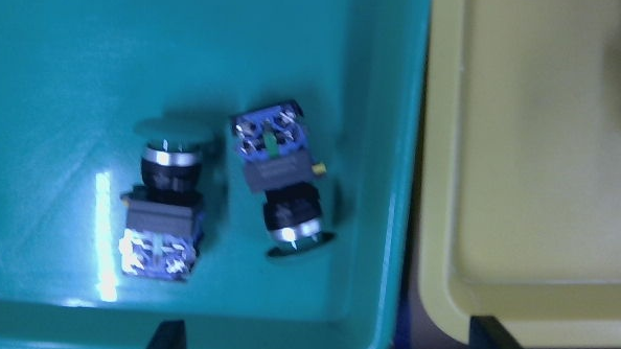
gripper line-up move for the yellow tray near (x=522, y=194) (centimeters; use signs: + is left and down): -11.2, -2.6
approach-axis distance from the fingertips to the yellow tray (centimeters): 10.3
